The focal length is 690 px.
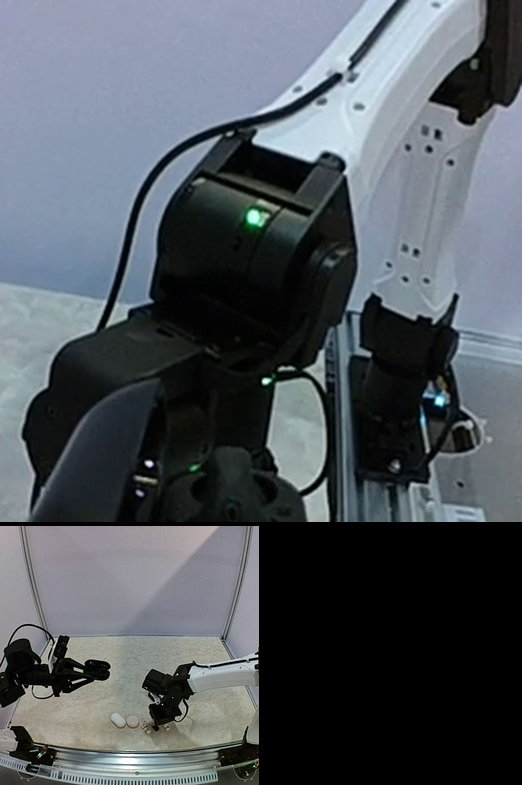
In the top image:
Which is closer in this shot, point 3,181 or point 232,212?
point 232,212

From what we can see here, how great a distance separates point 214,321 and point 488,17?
256 millimetres

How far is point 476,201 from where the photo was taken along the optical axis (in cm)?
79.7

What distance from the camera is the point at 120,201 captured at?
82.6 cm

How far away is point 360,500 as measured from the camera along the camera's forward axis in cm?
56.1

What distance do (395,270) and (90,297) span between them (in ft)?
1.50

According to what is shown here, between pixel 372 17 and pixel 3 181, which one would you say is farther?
pixel 3 181

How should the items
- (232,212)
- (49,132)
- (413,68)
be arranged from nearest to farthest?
1. (232,212)
2. (413,68)
3. (49,132)

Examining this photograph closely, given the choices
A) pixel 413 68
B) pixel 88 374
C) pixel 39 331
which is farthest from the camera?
pixel 39 331

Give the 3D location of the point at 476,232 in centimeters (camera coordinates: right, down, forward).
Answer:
(26.1, -3.7, 81.4)

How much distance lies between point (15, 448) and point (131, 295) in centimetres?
34.3

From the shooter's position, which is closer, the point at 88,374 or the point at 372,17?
the point at 88,374

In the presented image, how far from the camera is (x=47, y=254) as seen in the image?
860mm

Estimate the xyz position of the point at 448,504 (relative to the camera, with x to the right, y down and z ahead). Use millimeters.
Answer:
(167, 212, 569)

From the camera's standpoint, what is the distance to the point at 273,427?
24.96 inches

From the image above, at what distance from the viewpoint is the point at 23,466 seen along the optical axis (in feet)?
1.74

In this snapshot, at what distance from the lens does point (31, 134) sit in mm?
800

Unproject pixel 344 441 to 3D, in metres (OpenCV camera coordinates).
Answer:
(0.079, 0.169, 0.631)

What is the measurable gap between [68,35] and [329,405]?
50.4 cm

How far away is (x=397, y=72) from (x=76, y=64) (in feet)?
1.74

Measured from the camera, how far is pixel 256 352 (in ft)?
0.95

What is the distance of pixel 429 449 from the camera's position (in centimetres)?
62.8

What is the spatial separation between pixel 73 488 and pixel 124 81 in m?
0.74
